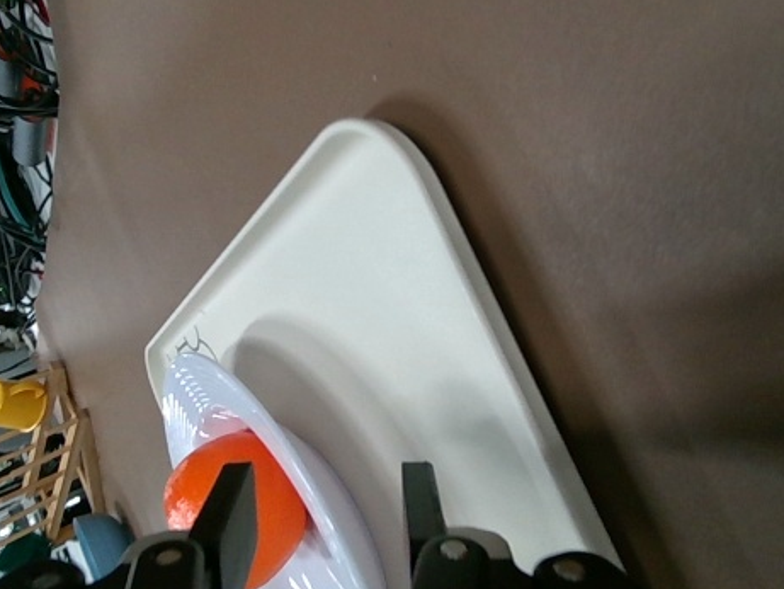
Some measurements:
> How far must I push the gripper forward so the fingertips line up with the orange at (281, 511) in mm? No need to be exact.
105mm.
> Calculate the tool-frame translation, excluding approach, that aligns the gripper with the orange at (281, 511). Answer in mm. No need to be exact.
Left: 25mm; down: 60mm.
